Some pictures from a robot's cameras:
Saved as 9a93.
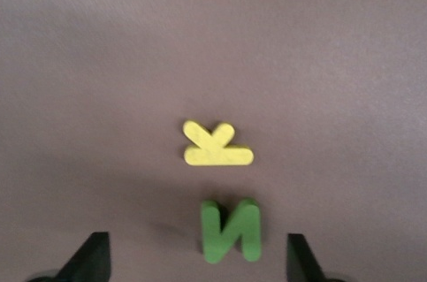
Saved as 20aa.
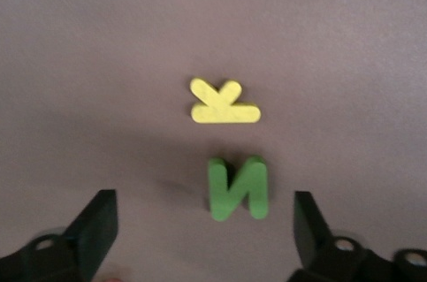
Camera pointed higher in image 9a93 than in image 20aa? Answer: yes
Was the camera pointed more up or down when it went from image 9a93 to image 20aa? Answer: down
